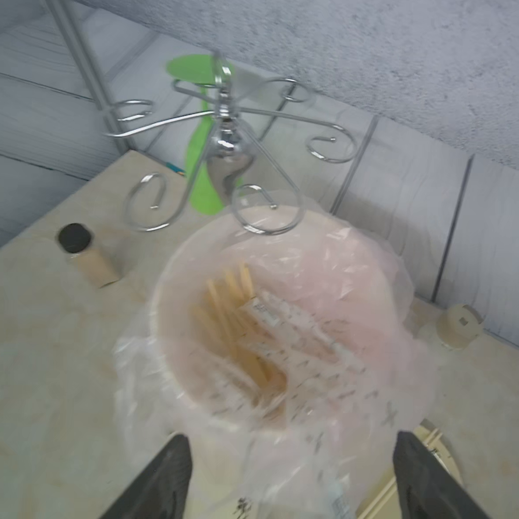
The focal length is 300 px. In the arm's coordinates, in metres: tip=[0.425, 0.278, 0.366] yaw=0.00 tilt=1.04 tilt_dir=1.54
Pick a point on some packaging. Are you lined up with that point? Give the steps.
Packaging: at (290, 325)
Where the gripper would land if lowered straight down: (287, 459)
Offset right in the image ≈ 0.003 m
Offset up in the image ≈ 0.108 m
Image right, in the arm's axes = (cos(yaw), sin(yaw)) = (cos(0.00), sin(0.00)) = (1.000, 0.000)
Image up, in the arm's axes = (-sin(yaw), cos(yaw)) = (0.000, 1.000)
Move = offset right · image right + offset up · image up = 0.003 · (1.000, 0.000) + 0.108 · (0.000, 1.000) = (0.003, 0.108) m
New position = tip + move = (0.425, 0.278) + (0.003, 0.108) = (0.428, 0.386) m
Length of the move = √(0.003² + 0.108²) = 0.108 m
Lined up (within 0.02 m)? 0.108 ≥ 0.02, so no
